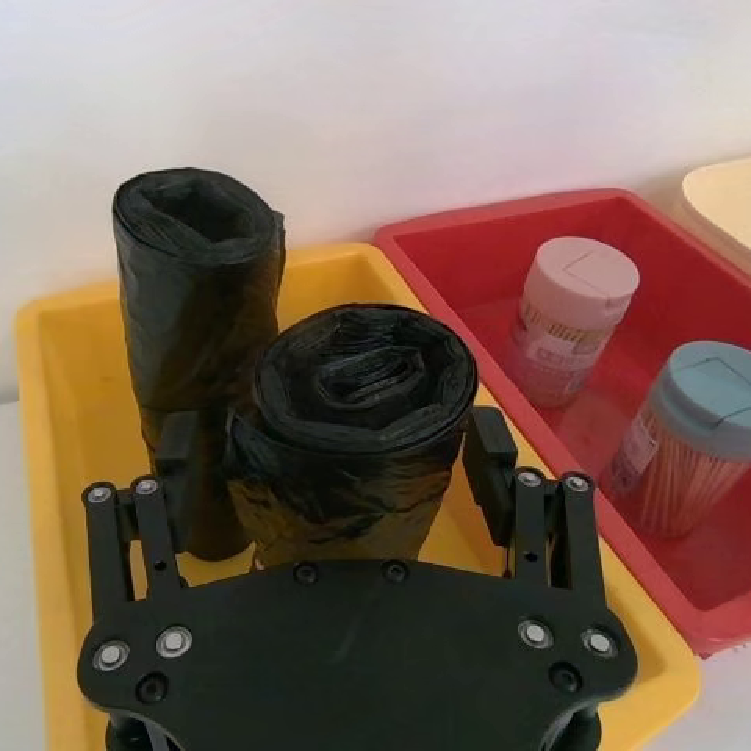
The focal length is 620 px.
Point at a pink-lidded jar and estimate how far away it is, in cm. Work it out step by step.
Location: (579, 288)
Opposite edges: (521, 301), (607, 341)
Size in the image = sqrt((607 - 521)^2 + (341 - 301)^2) = 95 px
Physical size ≈ 4.9 cm
Depth = focal length * physical size / size in the image = 620 * 4.9 / 95 = 32.0 cm
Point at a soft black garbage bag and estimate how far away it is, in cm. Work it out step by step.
Location: (343, 449)
Opposite edges: (230, 435), (462, 435)
Size in the image = 462 - 230 = 232 px
Physical size ≈ 5.4 cm
Depth = focal length * physical size / size in the image = 620 * 5.4 / 232 = 14.4 cm
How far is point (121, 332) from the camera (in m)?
0.312
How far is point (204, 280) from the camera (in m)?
0.166
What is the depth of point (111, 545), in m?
0.139
